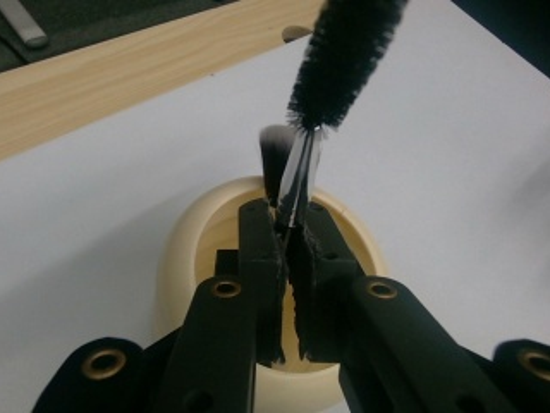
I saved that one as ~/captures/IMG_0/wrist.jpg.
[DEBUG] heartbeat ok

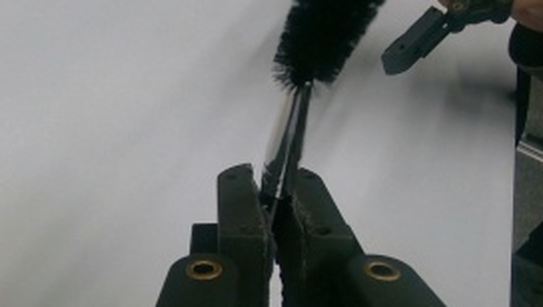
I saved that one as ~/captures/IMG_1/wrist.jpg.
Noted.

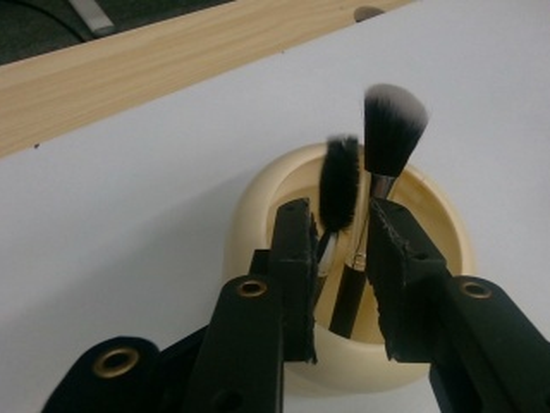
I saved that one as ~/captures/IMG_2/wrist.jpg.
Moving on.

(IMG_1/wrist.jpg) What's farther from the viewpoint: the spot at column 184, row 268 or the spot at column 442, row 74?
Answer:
The spot at column 442, row 74.
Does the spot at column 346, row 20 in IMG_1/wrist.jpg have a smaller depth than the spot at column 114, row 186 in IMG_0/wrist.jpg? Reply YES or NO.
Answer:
YES.
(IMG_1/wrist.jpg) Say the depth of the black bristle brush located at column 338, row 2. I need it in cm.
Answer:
8.0 centimetres.
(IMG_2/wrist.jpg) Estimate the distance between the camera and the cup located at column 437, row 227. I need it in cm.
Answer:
15.4 centimetres.
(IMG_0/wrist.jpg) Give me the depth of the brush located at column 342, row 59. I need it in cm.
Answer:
7.8 centimetres.
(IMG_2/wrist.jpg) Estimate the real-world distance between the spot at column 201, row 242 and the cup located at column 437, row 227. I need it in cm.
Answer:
14.0 centimetres.
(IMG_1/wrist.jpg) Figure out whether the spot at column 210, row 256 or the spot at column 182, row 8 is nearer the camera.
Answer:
The spot at column 210, row 256.
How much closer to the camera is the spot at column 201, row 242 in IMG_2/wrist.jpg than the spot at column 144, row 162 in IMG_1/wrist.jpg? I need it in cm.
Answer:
4.5 centimetres.
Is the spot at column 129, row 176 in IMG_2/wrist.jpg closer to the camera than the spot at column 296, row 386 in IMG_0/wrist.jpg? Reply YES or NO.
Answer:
NO.
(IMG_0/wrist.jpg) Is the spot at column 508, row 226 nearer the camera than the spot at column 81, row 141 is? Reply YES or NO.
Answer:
NO.
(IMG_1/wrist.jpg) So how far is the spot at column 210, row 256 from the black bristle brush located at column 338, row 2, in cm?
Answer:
5.1 centimetres.
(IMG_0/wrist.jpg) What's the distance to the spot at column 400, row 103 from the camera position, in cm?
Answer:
39.1 centimetres.
